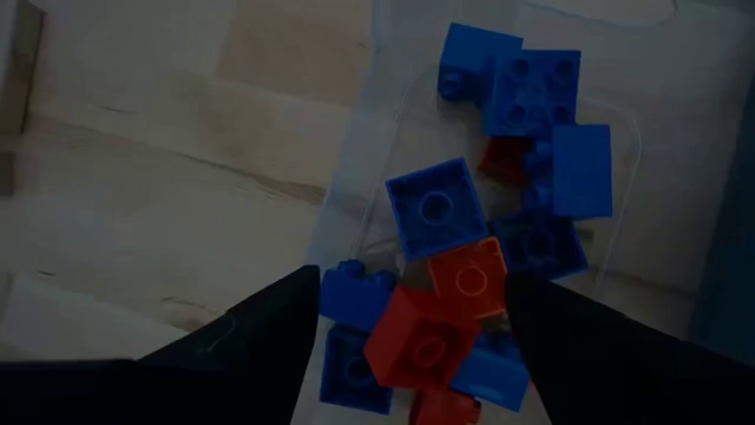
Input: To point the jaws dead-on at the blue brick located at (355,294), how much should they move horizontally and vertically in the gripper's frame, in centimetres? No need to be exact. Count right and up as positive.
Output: (-2, -3)
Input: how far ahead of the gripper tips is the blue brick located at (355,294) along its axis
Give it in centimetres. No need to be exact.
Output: 4
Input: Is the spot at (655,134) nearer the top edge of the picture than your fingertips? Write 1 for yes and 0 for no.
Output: 1
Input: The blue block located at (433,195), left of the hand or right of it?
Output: right
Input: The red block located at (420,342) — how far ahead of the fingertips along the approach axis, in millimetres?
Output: 17
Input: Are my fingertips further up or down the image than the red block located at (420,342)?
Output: up
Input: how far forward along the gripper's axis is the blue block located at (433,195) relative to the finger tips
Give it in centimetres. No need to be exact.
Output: 5
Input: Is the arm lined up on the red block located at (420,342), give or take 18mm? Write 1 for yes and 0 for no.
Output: 0
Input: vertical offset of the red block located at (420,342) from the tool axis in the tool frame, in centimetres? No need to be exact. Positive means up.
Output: -4
